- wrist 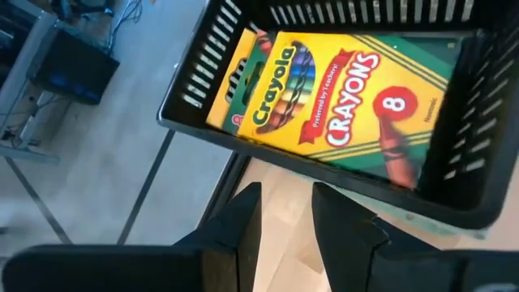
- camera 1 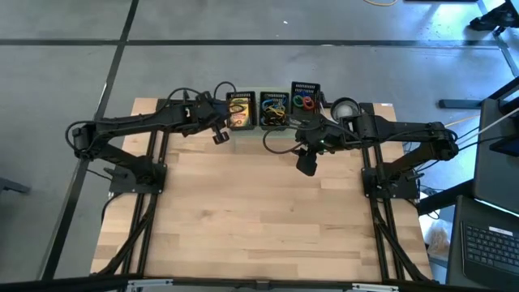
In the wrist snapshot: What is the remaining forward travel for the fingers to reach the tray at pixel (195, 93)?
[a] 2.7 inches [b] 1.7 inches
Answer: [a] 2.7 inches
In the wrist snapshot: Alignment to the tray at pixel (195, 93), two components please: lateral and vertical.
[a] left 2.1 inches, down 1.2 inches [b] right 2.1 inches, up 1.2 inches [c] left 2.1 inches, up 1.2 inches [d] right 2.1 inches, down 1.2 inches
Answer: [c] left 2.1 inches, up 1.2 inches
